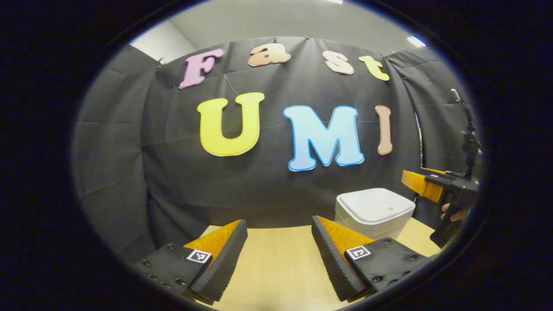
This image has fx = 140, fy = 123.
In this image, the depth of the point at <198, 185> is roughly 0.61 meters.
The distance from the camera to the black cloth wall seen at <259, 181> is 0.63 meters.
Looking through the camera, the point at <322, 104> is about 0.59 meters away.
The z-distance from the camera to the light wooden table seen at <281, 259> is 0.42 meters.
